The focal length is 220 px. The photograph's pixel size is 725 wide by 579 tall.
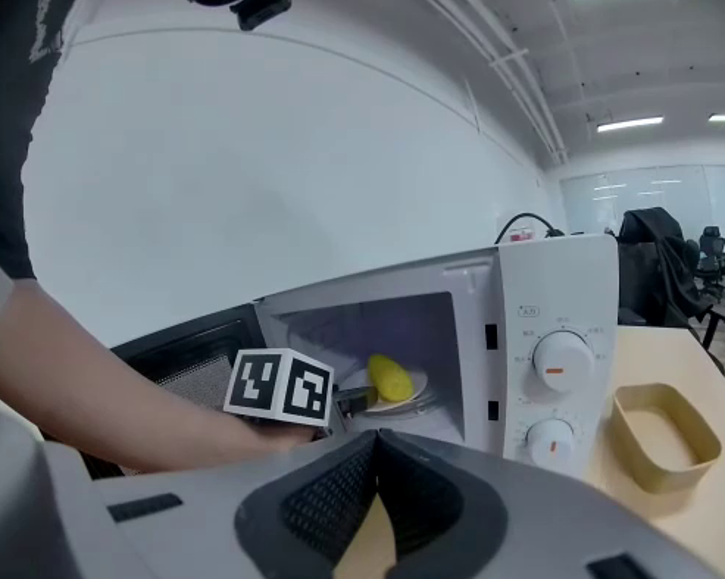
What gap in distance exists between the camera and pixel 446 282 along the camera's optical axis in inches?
7.02

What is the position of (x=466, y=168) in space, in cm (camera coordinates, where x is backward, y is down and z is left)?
(-136.1, -85.4, -69.4)

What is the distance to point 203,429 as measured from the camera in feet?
0.465

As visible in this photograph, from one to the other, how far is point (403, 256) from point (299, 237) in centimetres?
46.5

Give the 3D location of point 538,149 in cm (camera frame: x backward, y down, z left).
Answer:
(-293.4, -257.8, -297.6)

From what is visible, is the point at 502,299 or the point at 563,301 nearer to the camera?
the point at 563,301

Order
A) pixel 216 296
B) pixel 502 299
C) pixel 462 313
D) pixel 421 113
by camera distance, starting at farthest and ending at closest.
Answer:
pixel 421 113
pixel 216 296
pixel 462 313
pixel 502 299

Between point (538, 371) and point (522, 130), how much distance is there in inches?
162.57

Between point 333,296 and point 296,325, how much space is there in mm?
176

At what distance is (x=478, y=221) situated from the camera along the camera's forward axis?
1.410 metres

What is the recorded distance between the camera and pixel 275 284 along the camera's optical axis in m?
0.660

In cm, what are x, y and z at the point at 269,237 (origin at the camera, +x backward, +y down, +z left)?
(-65.5, -16.1, 28.0)

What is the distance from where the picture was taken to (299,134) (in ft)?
2.346

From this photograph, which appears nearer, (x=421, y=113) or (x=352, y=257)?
(x=352, y=257)

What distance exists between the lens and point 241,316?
31.1cm

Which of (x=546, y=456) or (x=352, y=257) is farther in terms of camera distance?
(x=352, y=257)

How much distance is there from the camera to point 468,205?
1338 millimetres

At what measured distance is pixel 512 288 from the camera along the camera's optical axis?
129mm

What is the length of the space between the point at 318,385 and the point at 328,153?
0.835 meters

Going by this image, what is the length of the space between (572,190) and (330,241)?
15.208 feet

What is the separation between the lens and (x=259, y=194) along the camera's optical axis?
2.102ft

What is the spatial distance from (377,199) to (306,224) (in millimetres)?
338

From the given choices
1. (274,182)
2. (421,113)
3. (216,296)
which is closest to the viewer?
(216,296)
